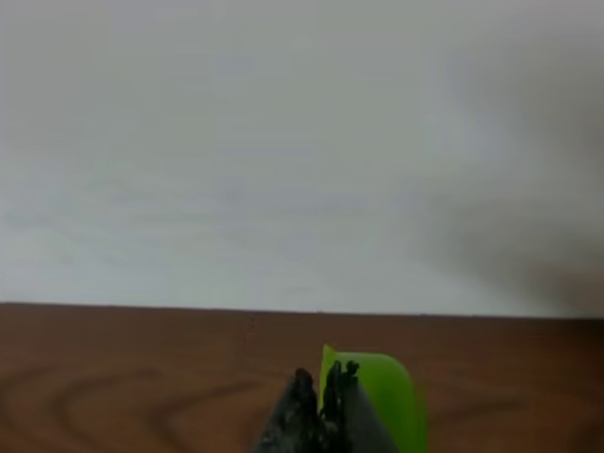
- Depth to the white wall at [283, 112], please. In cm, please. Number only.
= 30.0
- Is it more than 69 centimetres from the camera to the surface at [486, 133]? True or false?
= False.
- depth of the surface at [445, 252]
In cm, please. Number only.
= 36.7
